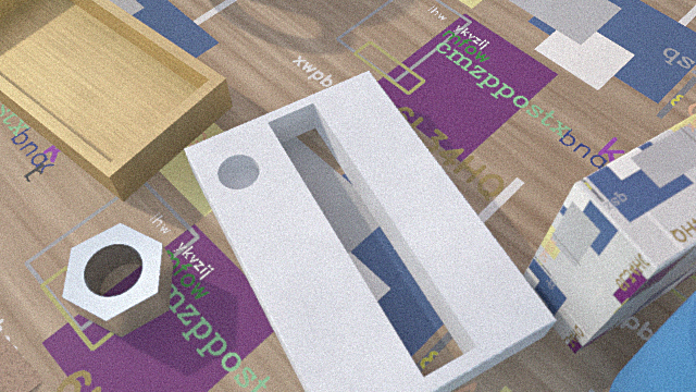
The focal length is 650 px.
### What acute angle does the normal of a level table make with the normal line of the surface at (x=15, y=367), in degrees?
11°

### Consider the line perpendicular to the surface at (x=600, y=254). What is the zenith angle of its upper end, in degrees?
90°

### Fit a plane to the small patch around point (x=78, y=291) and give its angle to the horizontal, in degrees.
0°

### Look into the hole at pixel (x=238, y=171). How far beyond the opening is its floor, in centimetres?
1 cm

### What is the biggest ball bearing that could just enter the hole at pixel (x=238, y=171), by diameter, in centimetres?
2 cm

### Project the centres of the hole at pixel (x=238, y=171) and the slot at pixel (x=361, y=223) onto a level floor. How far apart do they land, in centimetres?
6 cm

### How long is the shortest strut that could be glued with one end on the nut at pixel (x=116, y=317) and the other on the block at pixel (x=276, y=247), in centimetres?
3 cm

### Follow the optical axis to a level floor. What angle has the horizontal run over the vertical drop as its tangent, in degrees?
31°

